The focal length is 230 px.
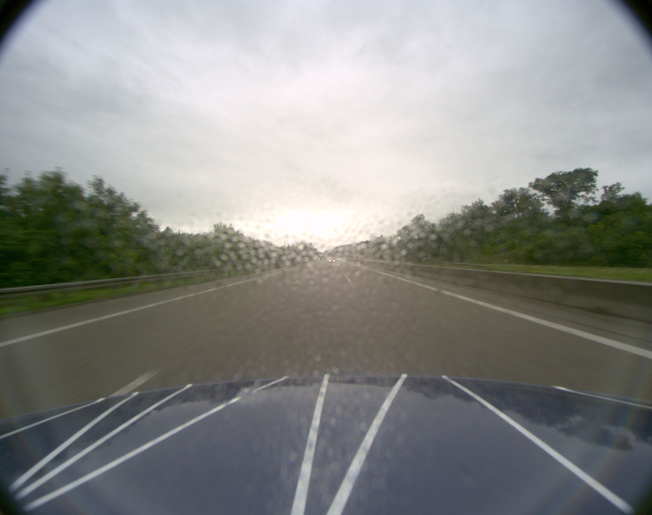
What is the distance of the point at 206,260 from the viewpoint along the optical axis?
2604 cm

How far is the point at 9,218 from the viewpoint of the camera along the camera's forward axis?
14.8 meters

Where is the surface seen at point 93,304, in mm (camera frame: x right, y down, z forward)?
(-9268, 1768, 9068)

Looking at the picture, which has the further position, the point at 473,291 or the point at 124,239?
the point at 124,239

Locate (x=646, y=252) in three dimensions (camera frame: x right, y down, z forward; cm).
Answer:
(6438, -156, 4616)

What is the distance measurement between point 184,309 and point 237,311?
6.85 feet

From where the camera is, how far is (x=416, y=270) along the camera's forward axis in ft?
62.4

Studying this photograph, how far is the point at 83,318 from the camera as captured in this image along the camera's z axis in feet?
22.8

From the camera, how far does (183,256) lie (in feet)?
75.2

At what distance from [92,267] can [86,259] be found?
24.2 inches

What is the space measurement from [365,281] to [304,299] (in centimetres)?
700

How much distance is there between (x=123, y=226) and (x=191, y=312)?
581 inches

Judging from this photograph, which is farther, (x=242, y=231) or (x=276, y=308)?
(x=242, y=231)

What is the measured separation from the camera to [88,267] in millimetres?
13418

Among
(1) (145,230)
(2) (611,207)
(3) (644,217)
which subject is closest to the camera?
(1) (145,230)

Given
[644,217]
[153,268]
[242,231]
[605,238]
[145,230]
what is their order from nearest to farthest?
[153,268], [145,230], [242,231], [605,238], [644,217]

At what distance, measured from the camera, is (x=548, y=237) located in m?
59.7

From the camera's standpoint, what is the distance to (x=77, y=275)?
13.8m

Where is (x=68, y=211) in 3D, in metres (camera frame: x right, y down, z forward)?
(-15.15, -2.83, 13.42)

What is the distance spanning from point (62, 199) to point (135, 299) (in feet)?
30.5

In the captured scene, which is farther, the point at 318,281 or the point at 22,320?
the point at 318,281

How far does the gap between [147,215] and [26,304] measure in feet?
56.1

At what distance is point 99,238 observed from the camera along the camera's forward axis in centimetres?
1456
